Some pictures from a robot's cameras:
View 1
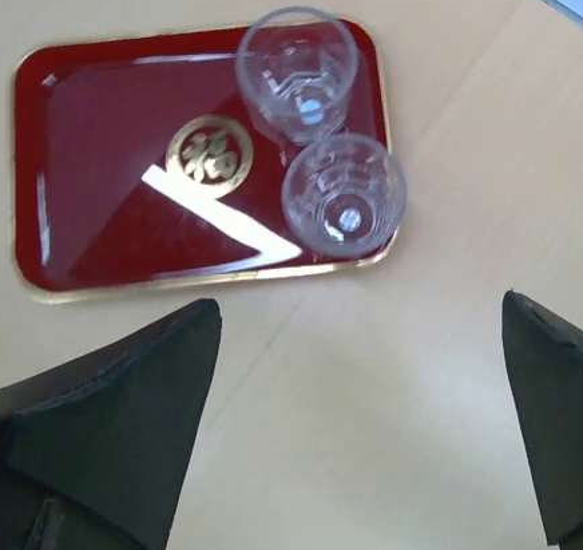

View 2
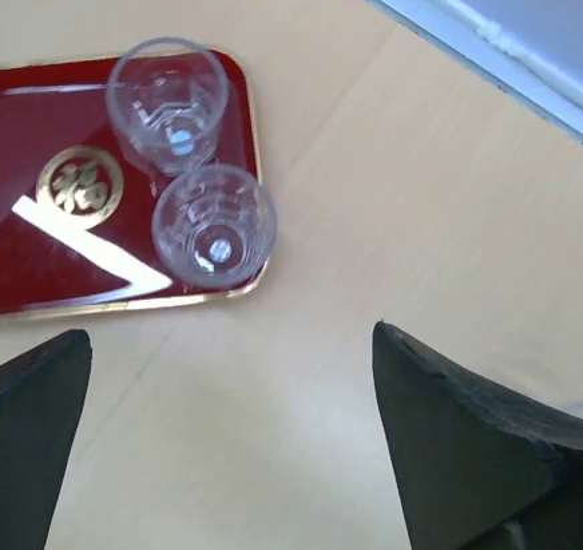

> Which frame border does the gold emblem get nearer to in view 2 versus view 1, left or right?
left
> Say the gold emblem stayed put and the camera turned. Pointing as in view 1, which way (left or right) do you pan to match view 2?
right
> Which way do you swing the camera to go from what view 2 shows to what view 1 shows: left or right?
left
